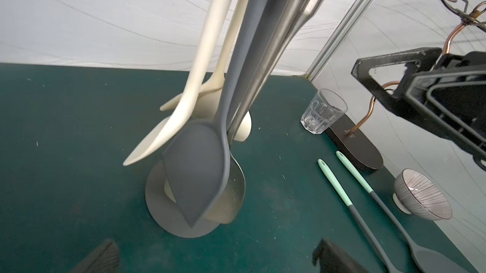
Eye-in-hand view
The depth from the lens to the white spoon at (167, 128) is 8 inches.
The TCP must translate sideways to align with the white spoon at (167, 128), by 2 inches left.
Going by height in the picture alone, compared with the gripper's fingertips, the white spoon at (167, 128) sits higher.
